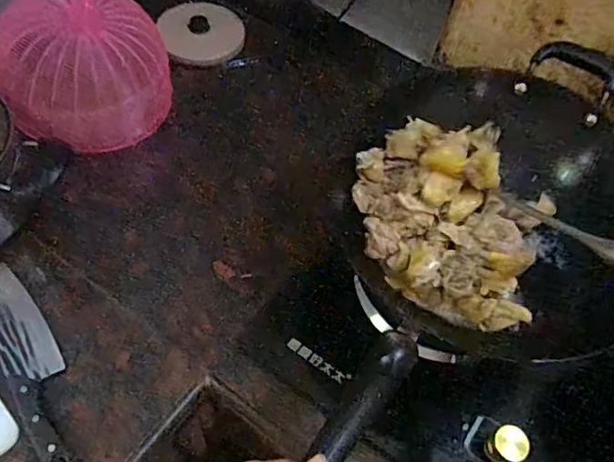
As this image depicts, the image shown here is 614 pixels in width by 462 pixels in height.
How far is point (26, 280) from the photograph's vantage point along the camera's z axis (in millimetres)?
653

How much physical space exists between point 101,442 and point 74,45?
50.7cm

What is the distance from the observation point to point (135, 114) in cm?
76.1

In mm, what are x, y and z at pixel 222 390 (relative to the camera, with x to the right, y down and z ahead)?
(-100, 188, 599)

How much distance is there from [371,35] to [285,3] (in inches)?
6.46

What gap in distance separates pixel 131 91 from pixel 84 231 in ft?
0.68

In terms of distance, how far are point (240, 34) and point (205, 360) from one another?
59.4cm

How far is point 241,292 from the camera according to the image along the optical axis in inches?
26.20

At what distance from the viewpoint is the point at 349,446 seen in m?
0.39

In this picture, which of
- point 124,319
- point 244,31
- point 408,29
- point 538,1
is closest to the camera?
point 124,319

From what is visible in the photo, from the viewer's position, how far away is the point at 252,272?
0.68 meters

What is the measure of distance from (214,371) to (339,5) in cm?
59.9

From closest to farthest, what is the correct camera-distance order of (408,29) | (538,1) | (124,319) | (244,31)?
(124,319)
(538,1)
(408,29)
(244,31)

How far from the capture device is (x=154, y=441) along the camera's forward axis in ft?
1.82

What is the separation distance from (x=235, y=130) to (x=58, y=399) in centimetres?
49.5

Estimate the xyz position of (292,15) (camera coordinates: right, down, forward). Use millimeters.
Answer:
(-28, -359, 917)

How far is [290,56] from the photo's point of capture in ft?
3.03

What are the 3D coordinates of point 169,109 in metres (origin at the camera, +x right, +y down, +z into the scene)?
(-0.222, -0.192, 0.846)

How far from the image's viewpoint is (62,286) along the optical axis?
25.89 inches

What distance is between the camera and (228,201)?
74.5 centimetres

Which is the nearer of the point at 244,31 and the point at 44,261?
the point at 44,261

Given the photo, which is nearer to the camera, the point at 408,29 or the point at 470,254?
the point at 470,254

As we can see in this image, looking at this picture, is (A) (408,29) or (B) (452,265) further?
(A) (408,29)
